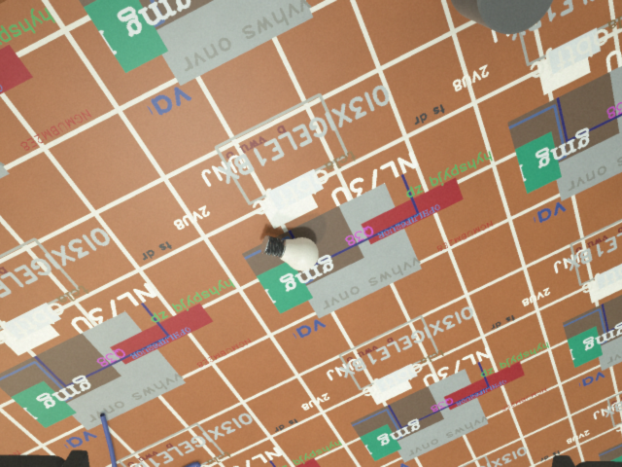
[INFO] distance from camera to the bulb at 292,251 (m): 0.420
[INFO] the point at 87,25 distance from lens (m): 0.342
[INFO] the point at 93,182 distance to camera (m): 0.389
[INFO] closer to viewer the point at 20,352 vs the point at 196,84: point at 196,84
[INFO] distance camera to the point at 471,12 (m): 0.346
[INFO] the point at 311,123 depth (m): 0.395
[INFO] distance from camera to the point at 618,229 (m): 0.490
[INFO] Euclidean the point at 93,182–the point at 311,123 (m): 0.148
